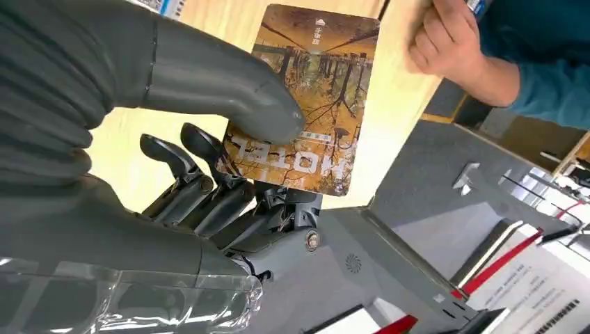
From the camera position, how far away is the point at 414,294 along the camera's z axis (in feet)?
3.971

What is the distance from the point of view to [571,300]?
172.04 inches

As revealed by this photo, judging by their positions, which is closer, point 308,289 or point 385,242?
point 385,242

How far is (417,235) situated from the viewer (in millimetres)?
3356

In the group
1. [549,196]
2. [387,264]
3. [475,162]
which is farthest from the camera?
[549,196]

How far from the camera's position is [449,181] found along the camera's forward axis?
9.927 ft

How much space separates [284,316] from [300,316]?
0.235 m

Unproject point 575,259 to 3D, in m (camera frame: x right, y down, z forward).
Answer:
(4.121, 1.337, 4.405)

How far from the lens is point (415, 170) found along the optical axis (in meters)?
2.490

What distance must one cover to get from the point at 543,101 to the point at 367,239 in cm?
104.9

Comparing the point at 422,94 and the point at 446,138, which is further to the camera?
the point at 446,138

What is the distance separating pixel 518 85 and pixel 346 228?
1.085 m

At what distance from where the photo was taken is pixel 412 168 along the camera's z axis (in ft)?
7.967

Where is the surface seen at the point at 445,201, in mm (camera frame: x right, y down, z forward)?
(1643, 352, 3286)

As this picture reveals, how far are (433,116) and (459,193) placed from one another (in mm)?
1635

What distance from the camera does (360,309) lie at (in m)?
3.477

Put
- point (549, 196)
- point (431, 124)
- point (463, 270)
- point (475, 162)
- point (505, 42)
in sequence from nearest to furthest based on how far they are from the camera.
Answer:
point (505, 42), point (431, 124), point (475, 162), point (549, 196), point (463, 270)

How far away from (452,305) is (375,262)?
0.337 meters

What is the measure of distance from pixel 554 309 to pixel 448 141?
4026mm

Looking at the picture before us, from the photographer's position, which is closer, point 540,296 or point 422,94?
point 422,94

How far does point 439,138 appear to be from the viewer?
7.963 ft

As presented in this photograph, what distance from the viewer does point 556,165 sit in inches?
76.61

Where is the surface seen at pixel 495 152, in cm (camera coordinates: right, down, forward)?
(223.9, -18.6, 334.3)
